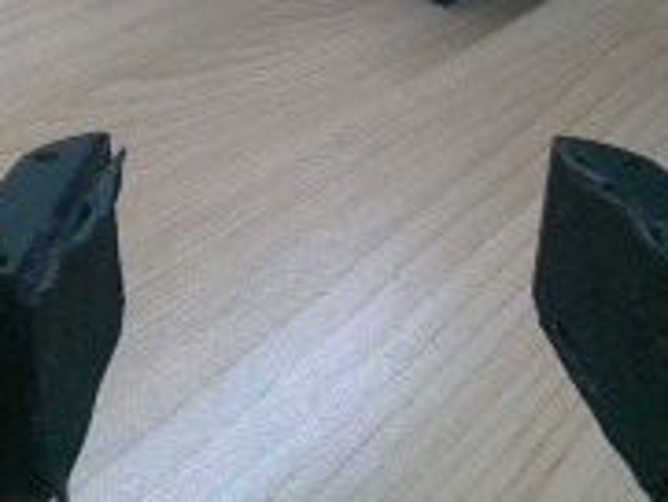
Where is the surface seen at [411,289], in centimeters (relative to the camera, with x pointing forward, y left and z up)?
(23.1, -2.2, -1.1)

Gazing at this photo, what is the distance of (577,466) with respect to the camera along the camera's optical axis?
20.6 centimetres

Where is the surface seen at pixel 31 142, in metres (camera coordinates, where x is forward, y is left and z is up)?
(0.238, 0.092, 0.033)

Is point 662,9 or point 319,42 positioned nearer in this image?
point 319,42

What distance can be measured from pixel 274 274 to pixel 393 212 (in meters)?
0.047

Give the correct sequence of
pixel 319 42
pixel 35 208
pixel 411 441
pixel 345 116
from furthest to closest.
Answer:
pixel 319 42
pixel 345 116
pixel 411 441
pixel 35 208

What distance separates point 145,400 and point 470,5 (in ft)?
0.733

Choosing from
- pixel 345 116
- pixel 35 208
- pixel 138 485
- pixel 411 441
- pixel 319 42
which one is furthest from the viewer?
pixel 319 42

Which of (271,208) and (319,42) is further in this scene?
(319,42)

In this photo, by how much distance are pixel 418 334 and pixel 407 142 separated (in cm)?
7.8

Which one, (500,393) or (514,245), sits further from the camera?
(514,245)

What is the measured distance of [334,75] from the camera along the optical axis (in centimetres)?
28.6

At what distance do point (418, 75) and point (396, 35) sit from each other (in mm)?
25

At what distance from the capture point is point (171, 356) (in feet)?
0.661

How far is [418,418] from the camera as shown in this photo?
0.205 metres

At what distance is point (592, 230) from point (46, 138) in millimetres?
188

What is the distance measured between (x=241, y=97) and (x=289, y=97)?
1.7 cm

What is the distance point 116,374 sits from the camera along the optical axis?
0.195m

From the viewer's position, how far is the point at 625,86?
0.318 metres

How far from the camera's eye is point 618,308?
9.3 cm

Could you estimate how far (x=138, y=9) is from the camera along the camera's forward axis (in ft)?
0.951

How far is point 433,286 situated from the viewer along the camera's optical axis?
233 mm

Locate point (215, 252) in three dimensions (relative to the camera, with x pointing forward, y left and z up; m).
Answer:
(0.225, 0.033, 0.000)
